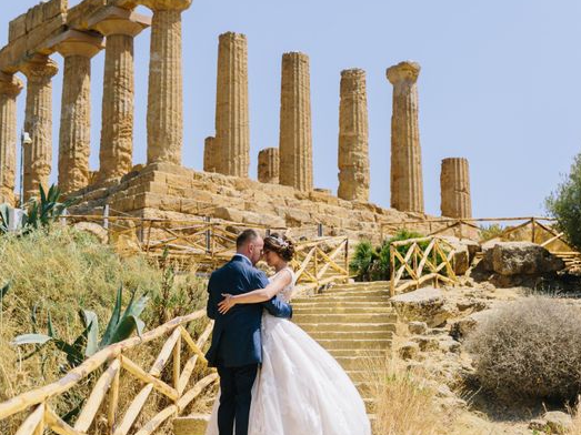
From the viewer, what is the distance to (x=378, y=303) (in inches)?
547

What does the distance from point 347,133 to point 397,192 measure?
290cm

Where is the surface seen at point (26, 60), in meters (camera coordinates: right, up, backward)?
(-8.98, 5.34, -30.25)

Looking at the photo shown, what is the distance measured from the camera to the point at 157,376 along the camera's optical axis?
7.87m

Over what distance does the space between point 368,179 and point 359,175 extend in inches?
14.9

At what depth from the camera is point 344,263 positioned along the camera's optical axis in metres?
17.8

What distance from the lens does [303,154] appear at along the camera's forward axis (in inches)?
1174

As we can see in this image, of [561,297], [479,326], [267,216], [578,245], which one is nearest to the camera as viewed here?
[479,326]

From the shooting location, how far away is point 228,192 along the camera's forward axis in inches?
975

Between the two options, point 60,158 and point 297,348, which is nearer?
point 297,348

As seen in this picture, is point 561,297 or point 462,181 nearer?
point 561,297

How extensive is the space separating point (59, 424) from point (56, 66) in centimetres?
2706

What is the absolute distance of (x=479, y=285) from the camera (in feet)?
57.1

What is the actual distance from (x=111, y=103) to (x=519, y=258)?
14226 mm

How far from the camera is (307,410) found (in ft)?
21.1

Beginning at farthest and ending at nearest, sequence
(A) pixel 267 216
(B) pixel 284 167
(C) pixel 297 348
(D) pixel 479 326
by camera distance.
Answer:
(B) pixel 284 167 > (A) pixel 267 216 > (D) pixel 479 326 > (C) pixel 297 348

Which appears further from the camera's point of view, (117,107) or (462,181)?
(462,181)

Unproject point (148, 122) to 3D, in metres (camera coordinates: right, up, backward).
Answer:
(-4.12, 2.75, -25.72)

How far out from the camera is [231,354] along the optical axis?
6.49 meters

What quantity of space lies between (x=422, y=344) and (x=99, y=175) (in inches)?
677

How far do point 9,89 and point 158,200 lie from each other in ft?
41.2

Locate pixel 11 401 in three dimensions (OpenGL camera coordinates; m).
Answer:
(-1.53, -1.01, -4.89)

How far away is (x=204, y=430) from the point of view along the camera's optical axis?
8432 millimetres
